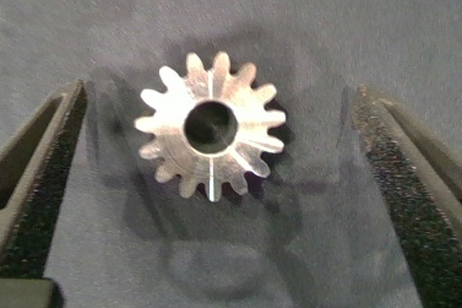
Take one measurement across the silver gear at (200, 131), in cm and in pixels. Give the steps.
Physical size ≈ 4.1 cm
Endpoints: (143, 159), (273, 96)
Size in pixels = √((273 - 143)² + (159 - 96)²) = 144 px
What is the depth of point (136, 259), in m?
0.142
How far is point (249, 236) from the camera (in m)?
0.142
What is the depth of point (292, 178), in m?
0.141
